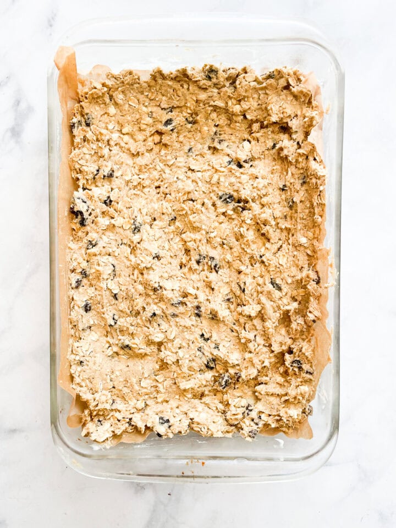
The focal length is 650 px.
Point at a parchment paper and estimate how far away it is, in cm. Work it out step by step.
Location: (65, 233)
Opposite edges: (54, 60), (291, 436)
Size in the image = sqrt((291 - 54)**2 + (436 - 60)**2) = 444 px
Physical size ~ 35.6 cm
Depth = focal length * physical size / size in the image = 650 * 35.6 / 444 = 52.1 cm
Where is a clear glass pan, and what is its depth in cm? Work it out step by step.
Location: (176, 53)
Opposite edges: (203, 479), (213, 14)
Size in the image = sqrt((213 - 203)**2 + (479 - 14)**2) = 465 px
Physical size ~ 37.7 cm
Depth = focal length * physical size / size in the image = 650 * 37.7 / 465 = 52.7 cm
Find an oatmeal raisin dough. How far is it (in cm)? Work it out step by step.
Location: (194, 252)
Opposite edges: (183, 434), (205, 65)
Size in the image = sqrt((205 - 183)**2 + (434 - 65)**2) = 370 px
Physical size ~ 30.0 cm
Depth = focal length * physical size / size in the image = 650 * 30.0 / 370 = 52.7 cm
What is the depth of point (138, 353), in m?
0.528
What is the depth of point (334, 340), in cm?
51.6
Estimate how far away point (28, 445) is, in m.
0.574
